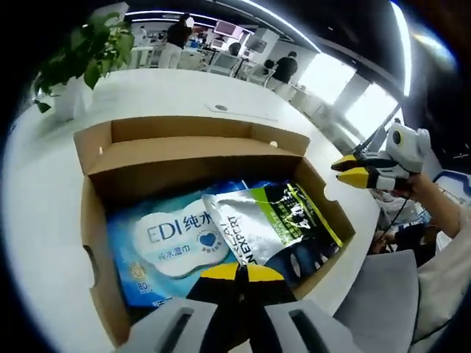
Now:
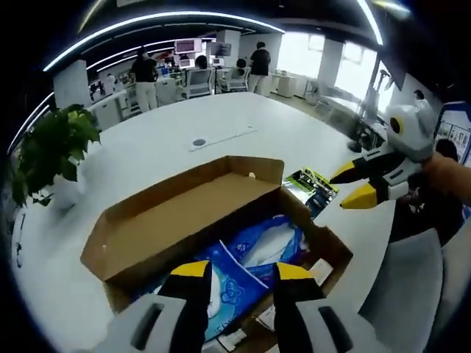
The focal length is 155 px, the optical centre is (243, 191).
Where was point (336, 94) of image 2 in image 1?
[344, 125]
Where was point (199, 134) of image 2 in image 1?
[220, 102]
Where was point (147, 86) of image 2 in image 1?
[175, 50]
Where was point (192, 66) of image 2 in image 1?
[223, 49]
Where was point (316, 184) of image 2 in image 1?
hidden
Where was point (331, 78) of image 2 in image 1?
[345, 109]
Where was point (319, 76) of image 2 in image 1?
[335, 103]
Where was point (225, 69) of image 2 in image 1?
[251, 64]
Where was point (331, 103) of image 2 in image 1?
[337, 130]
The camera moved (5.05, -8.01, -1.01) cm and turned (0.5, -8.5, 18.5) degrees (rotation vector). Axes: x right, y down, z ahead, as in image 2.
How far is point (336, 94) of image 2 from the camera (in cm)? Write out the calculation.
Match in image 1: (344, 125)
Lens distortion: too large to triangulate
Estimated depth ≈ 285.7 cm
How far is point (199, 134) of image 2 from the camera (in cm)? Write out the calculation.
Match in image 1: (220, 102)
Lens distortion: too large to triangulate
Estimated depth ≈ 50.2 cm
